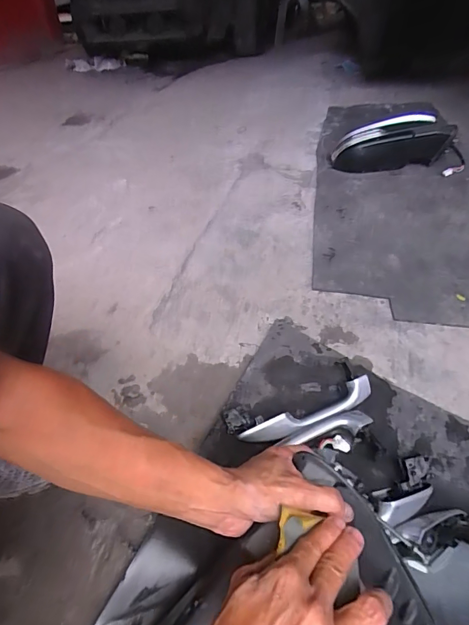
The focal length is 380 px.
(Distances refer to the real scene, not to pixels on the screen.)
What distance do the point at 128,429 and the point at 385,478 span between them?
37.3 centimetres

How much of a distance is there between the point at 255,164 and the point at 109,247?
595 mm

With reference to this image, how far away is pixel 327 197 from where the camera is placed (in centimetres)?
105.4

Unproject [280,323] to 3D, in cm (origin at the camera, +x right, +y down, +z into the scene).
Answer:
(8.5, 1.5, 74.5)

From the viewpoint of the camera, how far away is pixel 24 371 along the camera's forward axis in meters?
0.321

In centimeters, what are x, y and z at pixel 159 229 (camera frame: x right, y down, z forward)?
(-21.7, -24.1, 106.4)

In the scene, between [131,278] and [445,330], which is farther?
[131,278]

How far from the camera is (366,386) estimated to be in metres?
0.606

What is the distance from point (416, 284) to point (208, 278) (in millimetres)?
423

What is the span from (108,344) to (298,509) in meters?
0.474

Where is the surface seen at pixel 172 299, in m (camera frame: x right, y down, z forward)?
(-0.132, -0.030, 0.800)

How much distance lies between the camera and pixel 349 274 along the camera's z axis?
81.9cm

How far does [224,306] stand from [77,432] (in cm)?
47.4

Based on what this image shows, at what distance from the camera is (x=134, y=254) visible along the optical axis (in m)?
0.970

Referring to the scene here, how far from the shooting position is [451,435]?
1.939 ft

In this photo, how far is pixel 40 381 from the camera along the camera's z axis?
12.75 inches

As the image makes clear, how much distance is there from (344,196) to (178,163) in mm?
739

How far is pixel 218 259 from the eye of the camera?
0.891 meters

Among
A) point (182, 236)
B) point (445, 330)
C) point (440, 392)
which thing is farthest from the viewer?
point (182, 236)

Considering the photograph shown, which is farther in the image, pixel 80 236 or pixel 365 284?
pixel 80 236

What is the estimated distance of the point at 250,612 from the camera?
28.8cm

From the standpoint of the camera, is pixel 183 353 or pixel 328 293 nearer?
pixel 183 353

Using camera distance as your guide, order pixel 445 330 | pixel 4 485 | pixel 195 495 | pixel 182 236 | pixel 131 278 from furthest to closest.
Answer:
1. pixel 182 236
2. pixel 131 278
3. pixel 445 330
4. pixel 4 485
5. pixel 195 495
